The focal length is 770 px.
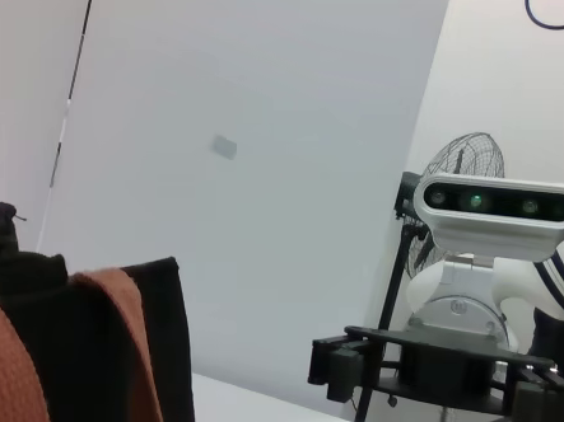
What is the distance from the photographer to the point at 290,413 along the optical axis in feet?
2.786

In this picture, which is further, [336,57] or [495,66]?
[495,66]

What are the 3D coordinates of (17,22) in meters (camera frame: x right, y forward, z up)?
(-0.273, 0.796, 0.195)

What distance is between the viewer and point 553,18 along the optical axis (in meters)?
2.090

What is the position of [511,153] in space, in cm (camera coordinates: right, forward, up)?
(60.0, 211.2, 15.1)

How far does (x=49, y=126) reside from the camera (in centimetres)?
90.2

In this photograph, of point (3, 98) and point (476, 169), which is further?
point (476, 169)

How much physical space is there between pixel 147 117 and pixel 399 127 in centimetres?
29.4

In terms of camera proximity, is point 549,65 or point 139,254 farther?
point 549,65

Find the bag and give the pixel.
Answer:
[22, 370]

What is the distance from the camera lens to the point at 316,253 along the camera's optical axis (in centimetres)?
91.1

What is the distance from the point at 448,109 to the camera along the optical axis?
2.120 meters

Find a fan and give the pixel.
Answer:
(460, 165)

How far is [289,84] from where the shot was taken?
90.5cm

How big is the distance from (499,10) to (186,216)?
1.444m

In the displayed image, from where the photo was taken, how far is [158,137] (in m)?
0.920

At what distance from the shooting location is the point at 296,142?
90.7cm

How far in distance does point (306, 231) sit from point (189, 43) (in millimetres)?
260

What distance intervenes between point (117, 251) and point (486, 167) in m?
1.402
